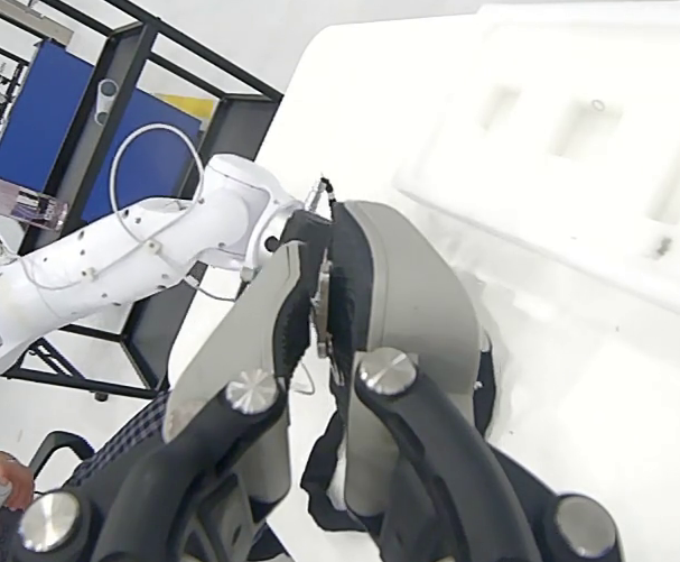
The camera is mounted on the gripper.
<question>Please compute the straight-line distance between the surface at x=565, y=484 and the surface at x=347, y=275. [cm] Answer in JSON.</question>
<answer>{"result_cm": 35.0}</answer>
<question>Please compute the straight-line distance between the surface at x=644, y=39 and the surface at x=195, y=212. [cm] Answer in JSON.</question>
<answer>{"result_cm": 39.5}</answer>
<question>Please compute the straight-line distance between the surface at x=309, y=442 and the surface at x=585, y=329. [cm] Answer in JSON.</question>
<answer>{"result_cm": 30.8}</answer>
